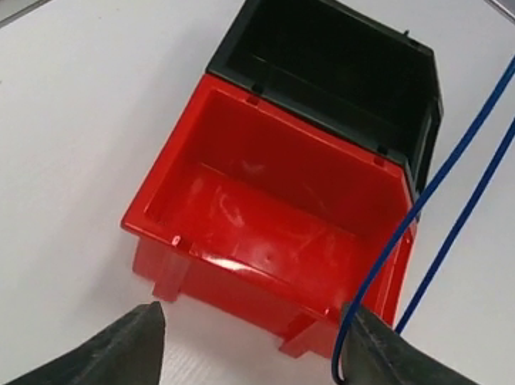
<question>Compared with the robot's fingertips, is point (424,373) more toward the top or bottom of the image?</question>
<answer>bottom</answer>
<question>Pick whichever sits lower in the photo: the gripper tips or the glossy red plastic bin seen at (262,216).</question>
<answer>the gripper tips</answer>
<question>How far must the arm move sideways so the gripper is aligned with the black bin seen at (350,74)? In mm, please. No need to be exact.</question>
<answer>70 millimetres to the right</answer>
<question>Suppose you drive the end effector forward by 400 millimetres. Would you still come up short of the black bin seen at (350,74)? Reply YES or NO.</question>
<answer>NO</answer>
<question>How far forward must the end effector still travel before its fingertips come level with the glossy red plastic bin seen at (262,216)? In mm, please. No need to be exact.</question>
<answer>191 millimetres</answer>
